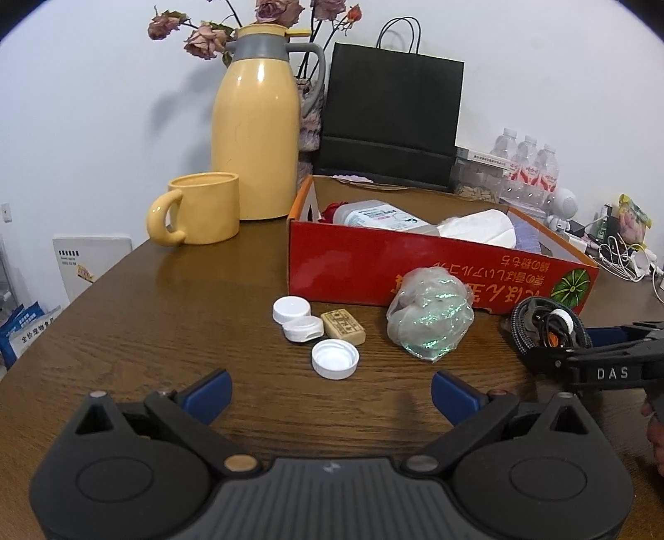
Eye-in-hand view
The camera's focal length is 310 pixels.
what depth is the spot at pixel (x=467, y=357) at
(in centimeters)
21.5
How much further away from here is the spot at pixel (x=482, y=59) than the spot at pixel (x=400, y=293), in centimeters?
26.5
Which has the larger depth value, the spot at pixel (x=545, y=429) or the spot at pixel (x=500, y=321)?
spot at pixel (x=500, y=321)
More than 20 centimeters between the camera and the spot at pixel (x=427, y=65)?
Yep
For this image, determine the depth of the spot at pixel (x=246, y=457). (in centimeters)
6.1
